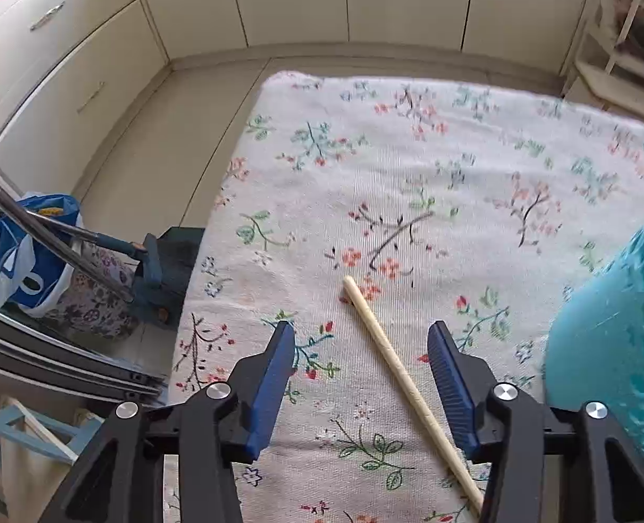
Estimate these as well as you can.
Which of the two, the surface at (191, 87) or the single loose chopstick seen at (403, 378), is further from the camera?
(A) the single loose chopstick seen at (403, 378) (B) the surface at (191, 87)
B

Looking at this photo, what's the depth of the dustpan seen at (167, 268)?
(A) 55.5 cm (B) 29.3 cm
A

Is the surface at (491, 132) less than 42 cm out from the lens?
(A) Yes (B) No
A

Which is closest to the camera between the surface at (580, 129) and the surface at (302, 455)?
(A) the surface at (302, 455) (B) the surface at (580, 129)
A

9 cm — is the surface at (229, 458) closer than that to the camera?
(A) Yes (B) No
A

Which is farther away in this picture, the surface at (567, 20) or the surface at (372, 232)?
(A) the surface at (567, 20) (B) the surface at (372, 232)
A

Not the pixel distance, the real one: how far is the single loose chopstick seen at (403, 378) from the dustpan seen at (167, 268)?
(A) 16.2 cm (B) 29.3 cm (C) 53.0 cm
C

Tell me the distance between the surface at (580, 129) and the surface at (372, 232).
(A) 10.0 cm (B) 14.6 cm (C) 21.3 cm
C

